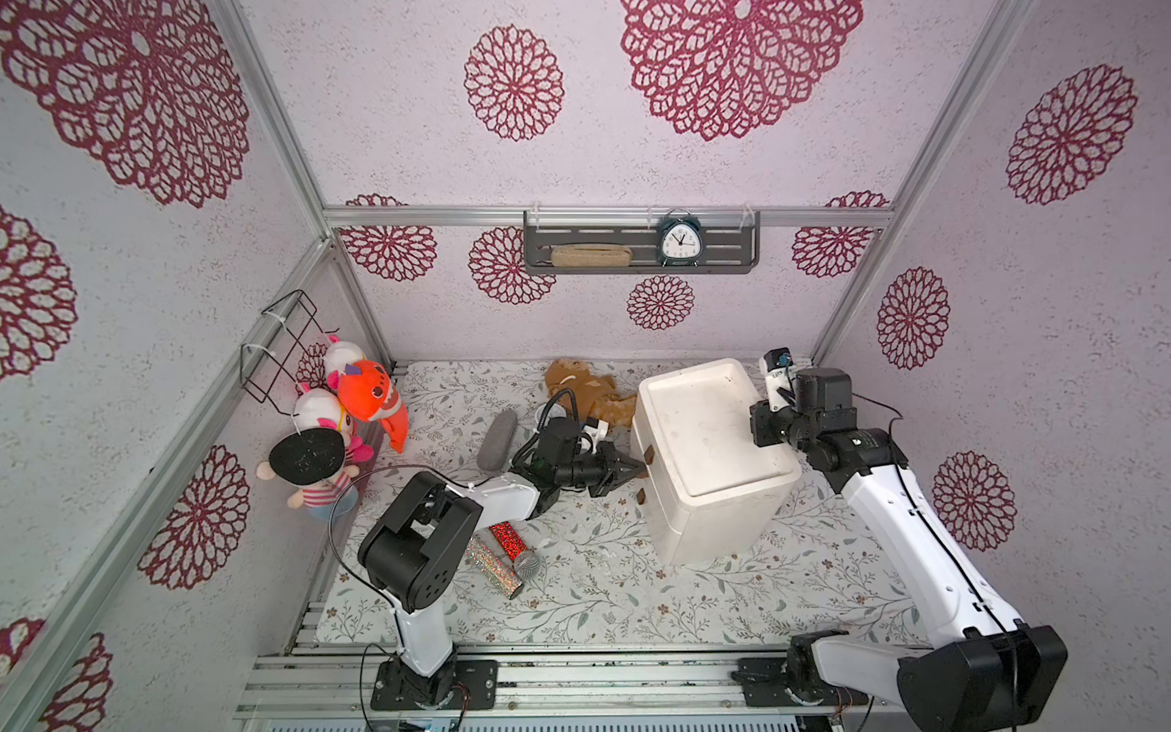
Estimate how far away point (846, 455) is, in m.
0.524
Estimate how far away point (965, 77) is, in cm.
76.4
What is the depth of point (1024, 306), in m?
0.706
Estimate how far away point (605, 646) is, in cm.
80.3
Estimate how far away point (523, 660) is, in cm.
78.7
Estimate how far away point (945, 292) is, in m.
0.856
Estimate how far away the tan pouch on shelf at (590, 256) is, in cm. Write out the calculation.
Physical size ~ 16.6 cm
Edges: (549, 256), (632, 256)
Size in pixels = 632 - 549 = 83 px
Focal length ~ 450 px
Depth = focal length * physical size / size in pixels = 450 * 16.6 / 83 = 90.0 cm
